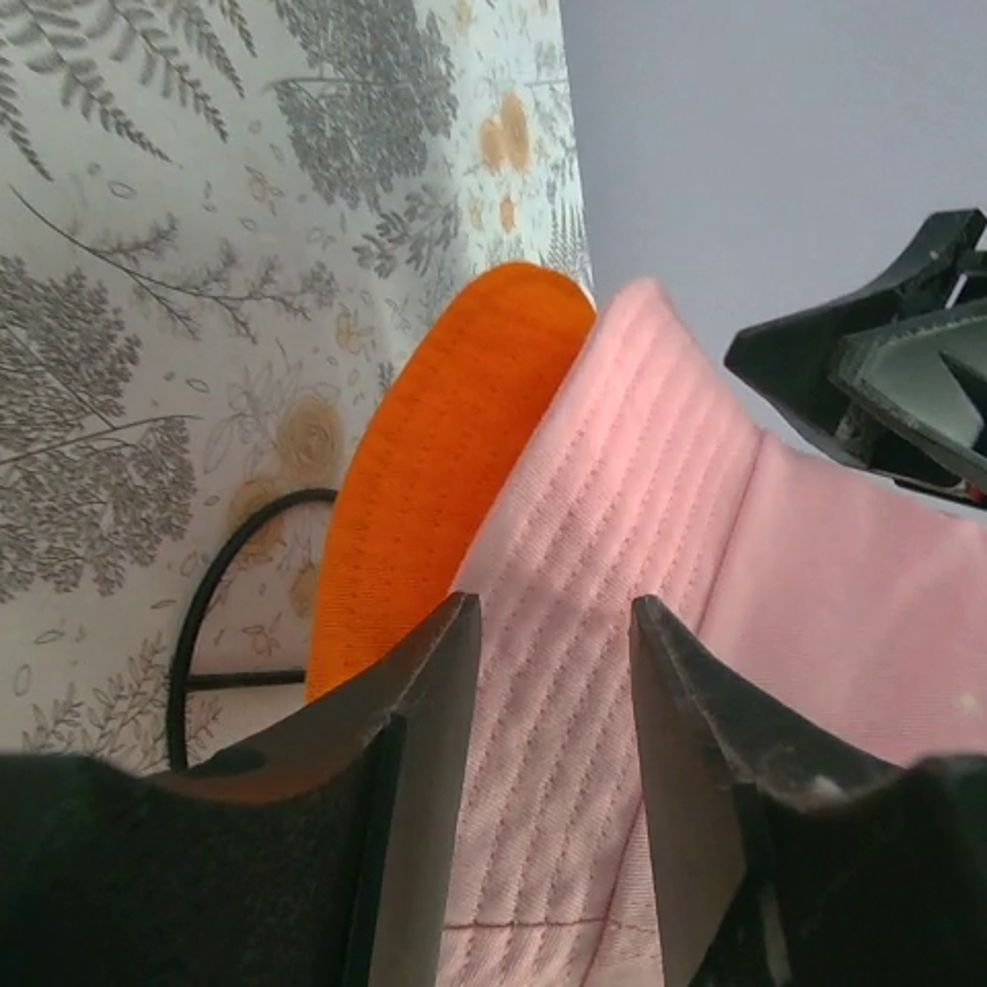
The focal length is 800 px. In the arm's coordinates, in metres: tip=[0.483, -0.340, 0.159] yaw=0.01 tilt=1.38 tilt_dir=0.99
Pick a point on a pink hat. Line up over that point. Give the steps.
Pink hat: at (879, 611)
Going straight down, the gripper lands at: (511, 604)
Error right in the image ≈ 0.062 m
Error up in the image ≈ -0.003 m
Image right, in the arm's axes = (cos(yaw), sin(yaw)) = (cos(0.01), sin(0.01)) = (1.000, 0.010)
Image up, in the arm's axes = (-sin(yaw), cos(yaw)) = (-0.010, 1.000)
Move = error right × image right + error up × image up = 0.062 × (1.000, 0.010) + (-0.003) × (-0.010, 1.000) = (0.062, -0.002) m
Goal = tip + move = (0.483, -0.340) + (0.062, -0.002) = (0.545, -0.342) m
Length of the move = √(0.062² + (-0.002)²) = 0.062 m
Lined up already (within 0.02 m)? 0.062 ≥ 0.02, so no
